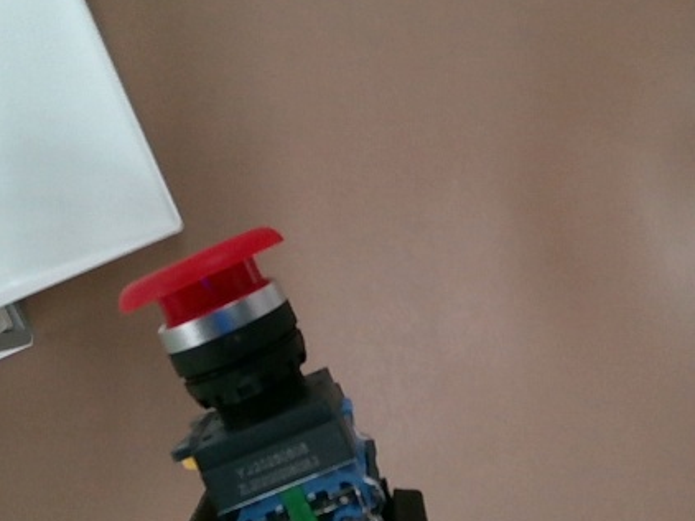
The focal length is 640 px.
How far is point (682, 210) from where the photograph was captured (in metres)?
0.511

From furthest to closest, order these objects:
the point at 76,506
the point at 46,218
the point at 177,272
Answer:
the point at 76,506, the point at 46,218, the point at 177,272

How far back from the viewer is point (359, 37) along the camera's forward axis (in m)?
0.503

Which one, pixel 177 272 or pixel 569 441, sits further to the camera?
pixel 569 441

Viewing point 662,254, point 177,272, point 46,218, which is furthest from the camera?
point 662,254

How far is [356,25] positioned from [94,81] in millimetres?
228

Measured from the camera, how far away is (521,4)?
1.677 feet

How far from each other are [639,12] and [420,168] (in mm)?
220

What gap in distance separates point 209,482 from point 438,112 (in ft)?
1.363

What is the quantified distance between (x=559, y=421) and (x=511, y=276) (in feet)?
0.401

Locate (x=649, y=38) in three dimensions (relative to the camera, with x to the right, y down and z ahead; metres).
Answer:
(0.243, -0.178, 0.515)

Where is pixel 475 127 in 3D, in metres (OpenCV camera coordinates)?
(0.100, -0.104, 0.505)

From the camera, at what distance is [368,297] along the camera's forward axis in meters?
0.495

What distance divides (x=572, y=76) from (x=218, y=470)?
470mm

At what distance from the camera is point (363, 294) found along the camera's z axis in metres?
0.495

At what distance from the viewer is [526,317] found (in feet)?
1.642

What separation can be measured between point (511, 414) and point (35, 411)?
1.201 feet

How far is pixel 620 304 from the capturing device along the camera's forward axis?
1.656 ft

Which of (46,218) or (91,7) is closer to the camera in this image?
(46,218)

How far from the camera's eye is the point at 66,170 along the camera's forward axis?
34.4cm

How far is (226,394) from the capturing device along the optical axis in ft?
0.450

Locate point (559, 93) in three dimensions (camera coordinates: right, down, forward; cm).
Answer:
(16.8, -13.2, 51.0)

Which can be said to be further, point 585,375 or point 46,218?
point 585,375
